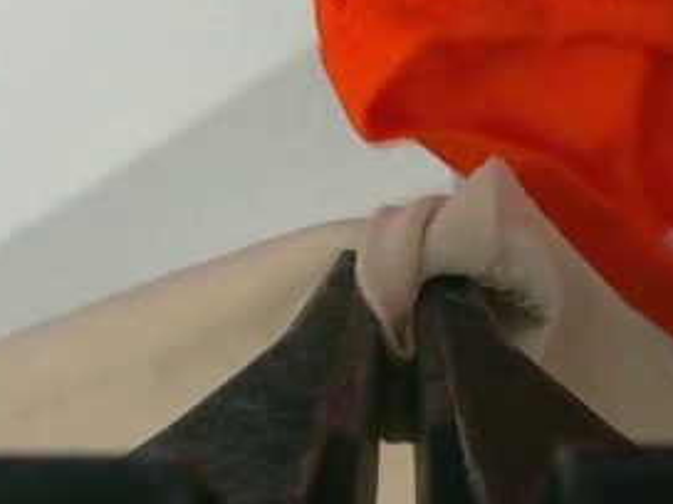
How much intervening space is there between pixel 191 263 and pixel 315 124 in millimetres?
56

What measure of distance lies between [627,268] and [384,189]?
0.484 feet

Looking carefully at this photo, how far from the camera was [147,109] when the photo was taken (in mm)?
329

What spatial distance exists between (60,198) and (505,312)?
232mm

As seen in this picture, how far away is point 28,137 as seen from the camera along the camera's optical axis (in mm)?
345

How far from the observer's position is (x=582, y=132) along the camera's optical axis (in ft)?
0.55

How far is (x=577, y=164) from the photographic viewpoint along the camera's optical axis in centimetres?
16.6

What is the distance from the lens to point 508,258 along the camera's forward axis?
0.441ft

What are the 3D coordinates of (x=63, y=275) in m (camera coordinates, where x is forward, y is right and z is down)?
(0.342, -0.084, 0.006)

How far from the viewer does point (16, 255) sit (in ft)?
1.14

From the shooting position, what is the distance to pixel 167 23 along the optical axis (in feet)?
1.07

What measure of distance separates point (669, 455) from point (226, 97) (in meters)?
0.29

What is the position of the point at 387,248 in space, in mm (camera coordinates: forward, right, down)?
(132, 7, -1)

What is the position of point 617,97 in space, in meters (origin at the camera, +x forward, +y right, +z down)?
(0.166, 0.045, -0.025)

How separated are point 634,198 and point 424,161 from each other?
0.14 meters

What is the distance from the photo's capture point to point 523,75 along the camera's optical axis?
0.17 metres

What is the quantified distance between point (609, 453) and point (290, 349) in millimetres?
74

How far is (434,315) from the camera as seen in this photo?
11.5cm
